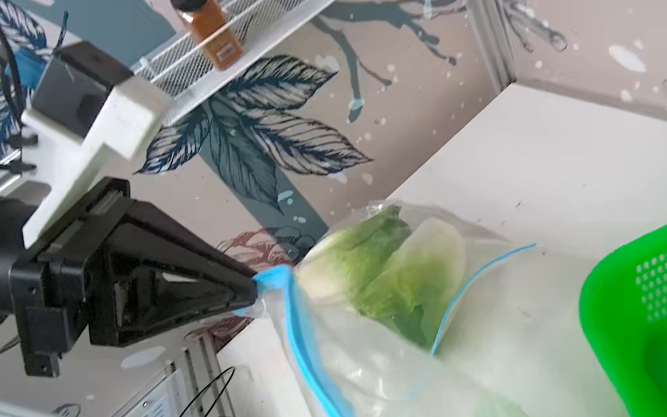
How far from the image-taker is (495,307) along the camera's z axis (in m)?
0.533

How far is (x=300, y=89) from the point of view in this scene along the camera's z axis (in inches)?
30.28

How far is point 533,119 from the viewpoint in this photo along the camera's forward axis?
732 mm

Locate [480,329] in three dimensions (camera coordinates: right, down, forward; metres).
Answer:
(0.182, 0.138, 0.524)

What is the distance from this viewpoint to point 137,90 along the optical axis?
24.0cm

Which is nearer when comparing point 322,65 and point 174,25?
point 174,25

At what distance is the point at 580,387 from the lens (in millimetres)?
414

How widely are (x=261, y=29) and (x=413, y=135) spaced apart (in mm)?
348

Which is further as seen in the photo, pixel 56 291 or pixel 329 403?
pixel 56 291

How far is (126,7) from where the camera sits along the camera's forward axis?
655mm

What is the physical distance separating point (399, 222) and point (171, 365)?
1.618ft

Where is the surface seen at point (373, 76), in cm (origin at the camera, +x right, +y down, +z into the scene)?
(7.6, -21.6, 80.7)

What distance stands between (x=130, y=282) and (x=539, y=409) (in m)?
0.386

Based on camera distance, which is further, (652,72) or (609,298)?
(652,72)

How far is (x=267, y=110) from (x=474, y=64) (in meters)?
0.415

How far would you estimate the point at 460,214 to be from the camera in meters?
0.681

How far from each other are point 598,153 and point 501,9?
1.136 feet

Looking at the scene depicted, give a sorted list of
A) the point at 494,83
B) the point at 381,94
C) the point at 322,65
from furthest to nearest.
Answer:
the point at 494,83 > the point at 381,94 > the point at 322,65

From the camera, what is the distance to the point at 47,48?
642 millimetres

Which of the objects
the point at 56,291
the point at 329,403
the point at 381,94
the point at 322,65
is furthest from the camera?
the point at 381,94

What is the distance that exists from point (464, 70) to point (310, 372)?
0.838 meters

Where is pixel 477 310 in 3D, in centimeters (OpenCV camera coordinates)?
(18.4, 12.0, 54.4)

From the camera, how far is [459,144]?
80.4 centimetres
